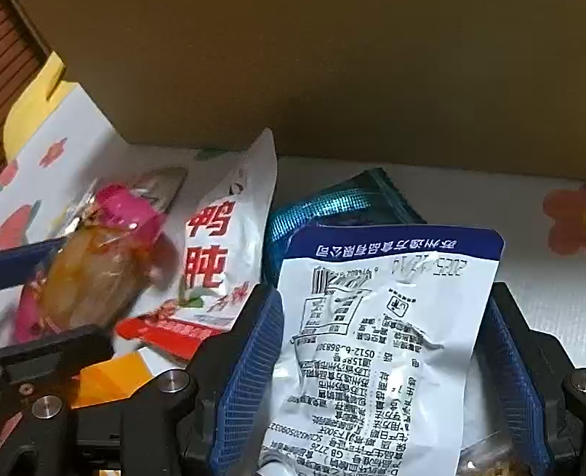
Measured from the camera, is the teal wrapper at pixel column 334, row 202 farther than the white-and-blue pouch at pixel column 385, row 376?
Yep
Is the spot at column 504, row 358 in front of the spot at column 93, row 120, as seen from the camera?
Yep
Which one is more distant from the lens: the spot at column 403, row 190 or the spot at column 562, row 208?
The spot at column 403, row 190
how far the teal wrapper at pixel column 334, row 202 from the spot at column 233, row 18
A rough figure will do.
3 inches
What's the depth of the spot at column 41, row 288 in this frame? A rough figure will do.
7 inches
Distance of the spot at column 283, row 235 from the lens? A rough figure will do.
6 inches
